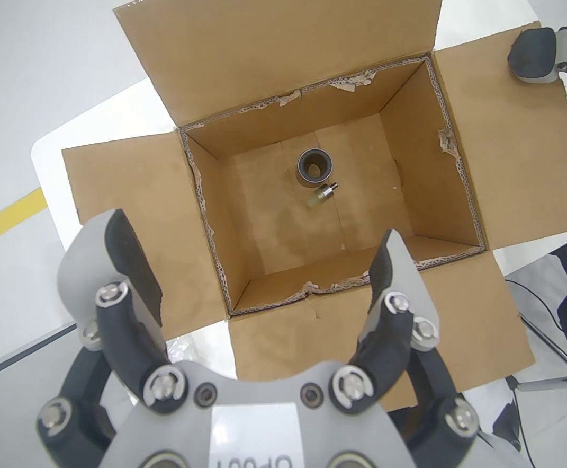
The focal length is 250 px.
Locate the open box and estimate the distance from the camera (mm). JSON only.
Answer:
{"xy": [421, 155], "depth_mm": 351}

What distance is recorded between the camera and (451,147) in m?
0.29

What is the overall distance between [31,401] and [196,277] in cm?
66.8

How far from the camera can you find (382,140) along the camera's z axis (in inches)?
17.00

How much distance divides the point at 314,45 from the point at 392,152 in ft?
0.81

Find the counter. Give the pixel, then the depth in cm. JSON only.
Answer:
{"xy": [82, 129], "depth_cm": 43.8}

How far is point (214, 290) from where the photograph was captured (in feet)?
0.94

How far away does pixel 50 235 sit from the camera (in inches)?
41.52

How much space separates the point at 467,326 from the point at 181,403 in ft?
1.00

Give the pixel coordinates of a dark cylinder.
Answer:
[315,167]

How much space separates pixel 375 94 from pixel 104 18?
55.58 inches

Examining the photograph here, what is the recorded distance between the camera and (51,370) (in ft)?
2.03

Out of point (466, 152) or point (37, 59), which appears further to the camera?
point (37, 59)

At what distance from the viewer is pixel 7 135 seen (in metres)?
1.02

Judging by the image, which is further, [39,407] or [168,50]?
[39,407]

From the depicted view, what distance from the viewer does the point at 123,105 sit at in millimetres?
435

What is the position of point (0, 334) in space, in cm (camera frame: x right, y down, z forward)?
(-139.5, 50.8, 108.7)

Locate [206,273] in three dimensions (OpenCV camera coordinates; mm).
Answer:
(-87, 45, 285)

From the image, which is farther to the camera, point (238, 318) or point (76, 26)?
point (76, 26)

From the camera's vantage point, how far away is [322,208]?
44.0cm
